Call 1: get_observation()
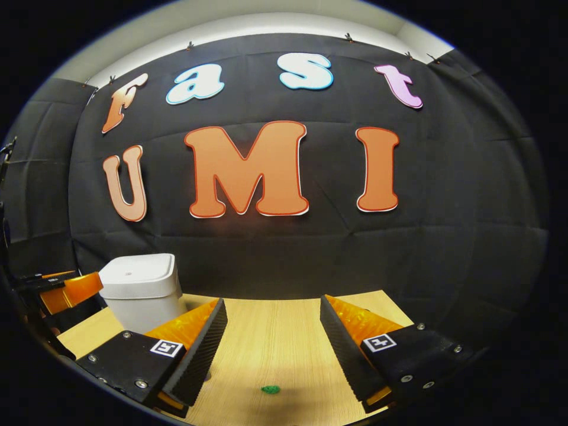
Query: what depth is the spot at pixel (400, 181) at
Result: roughly 21.4 in
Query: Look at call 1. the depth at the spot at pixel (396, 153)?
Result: roughly 20.5 in
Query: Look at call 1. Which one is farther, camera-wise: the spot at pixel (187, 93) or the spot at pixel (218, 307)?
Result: the spot at pixel (187, 93)
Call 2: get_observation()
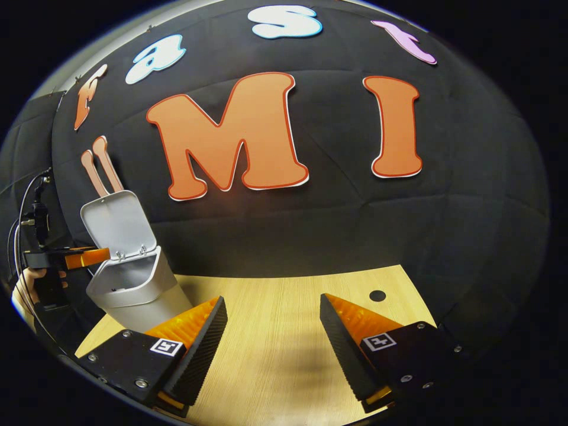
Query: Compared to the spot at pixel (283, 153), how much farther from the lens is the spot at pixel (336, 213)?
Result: roughly 3.1 in
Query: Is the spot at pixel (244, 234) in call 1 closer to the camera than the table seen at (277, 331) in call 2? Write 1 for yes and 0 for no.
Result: 0
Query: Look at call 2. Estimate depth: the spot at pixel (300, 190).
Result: roughly 17.5 in
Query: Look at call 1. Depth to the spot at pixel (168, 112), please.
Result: roughly 18.6 in
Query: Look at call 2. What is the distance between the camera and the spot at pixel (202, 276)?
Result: roughly 24.9 in
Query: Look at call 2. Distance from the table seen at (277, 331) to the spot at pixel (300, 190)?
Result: roughly 16.2 in
